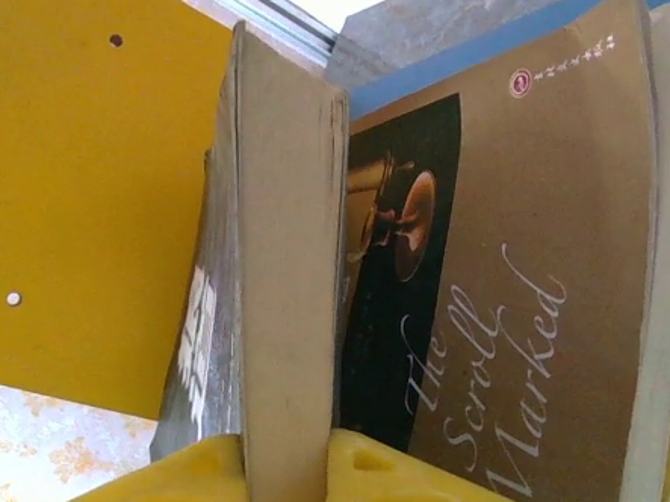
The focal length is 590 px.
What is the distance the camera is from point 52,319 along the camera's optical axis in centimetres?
25.3

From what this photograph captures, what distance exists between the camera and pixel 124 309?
0.890ft

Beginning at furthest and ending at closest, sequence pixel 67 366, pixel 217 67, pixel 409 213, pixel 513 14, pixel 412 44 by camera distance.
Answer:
pixel 412 44 > pixel 513 14 > pixel 217 67 > pixel 67 366 > pixel 409 213

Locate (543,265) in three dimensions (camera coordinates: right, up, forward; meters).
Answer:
(0.052, -0.004, 0.153)

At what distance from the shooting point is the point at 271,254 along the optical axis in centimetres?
7.7

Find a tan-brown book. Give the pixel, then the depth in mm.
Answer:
(513, 291), 159 mm

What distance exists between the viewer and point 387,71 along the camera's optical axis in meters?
0.603

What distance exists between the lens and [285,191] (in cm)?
7.8

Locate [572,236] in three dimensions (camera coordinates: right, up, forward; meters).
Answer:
(0.058, 0.004, 0.149)

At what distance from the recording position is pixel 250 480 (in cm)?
7.5

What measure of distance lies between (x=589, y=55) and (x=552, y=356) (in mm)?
75

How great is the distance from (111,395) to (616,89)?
0.768ft

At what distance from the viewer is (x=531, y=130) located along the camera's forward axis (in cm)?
16.4

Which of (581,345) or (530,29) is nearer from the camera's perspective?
(581,345)

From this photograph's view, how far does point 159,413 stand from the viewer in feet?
0.915

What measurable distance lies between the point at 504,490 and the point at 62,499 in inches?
27.84

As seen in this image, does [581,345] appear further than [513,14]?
No

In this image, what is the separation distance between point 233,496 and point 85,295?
21.7cm
